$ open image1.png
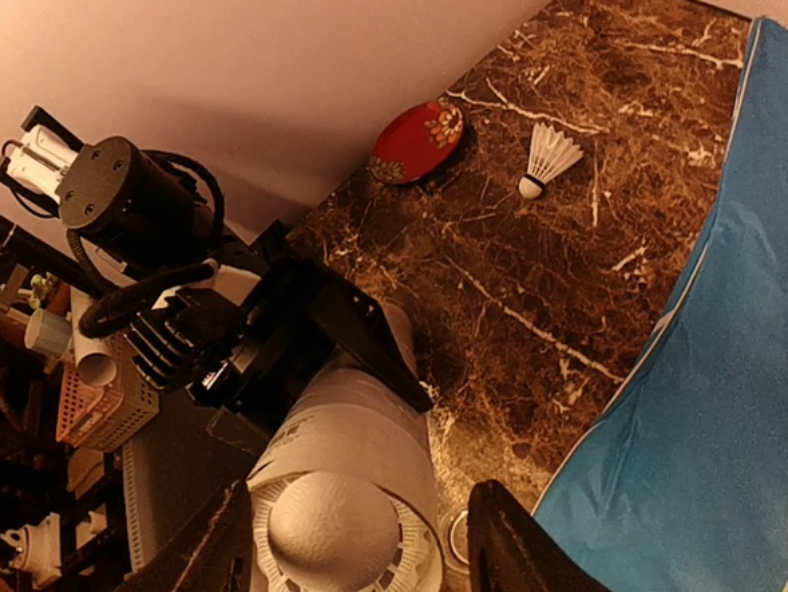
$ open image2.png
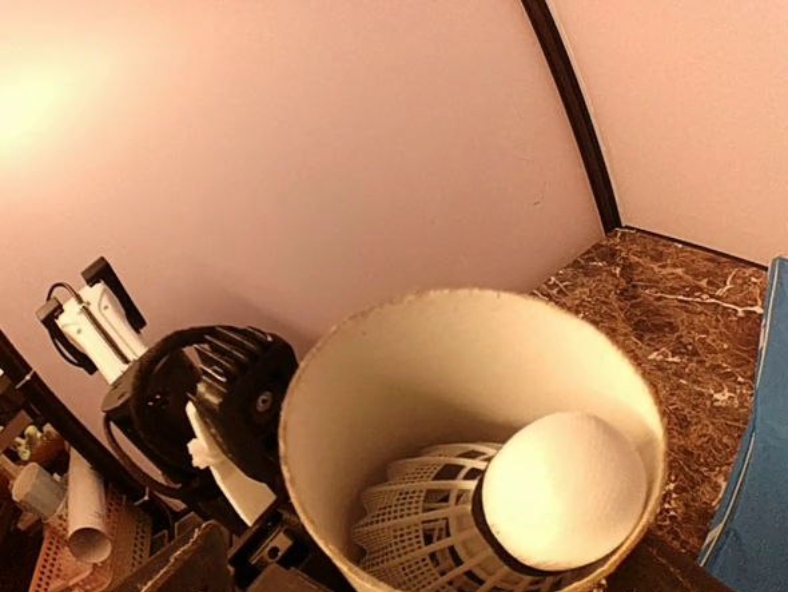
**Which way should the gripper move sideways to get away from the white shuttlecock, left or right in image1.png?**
left

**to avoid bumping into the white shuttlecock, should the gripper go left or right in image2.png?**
left

